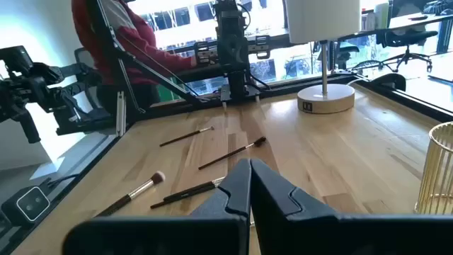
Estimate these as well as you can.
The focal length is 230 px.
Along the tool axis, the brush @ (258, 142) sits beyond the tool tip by 0.34 m.
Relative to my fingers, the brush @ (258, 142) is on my right.
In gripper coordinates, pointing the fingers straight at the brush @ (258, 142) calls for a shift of 0.05 m to the right and 0.14 m down.
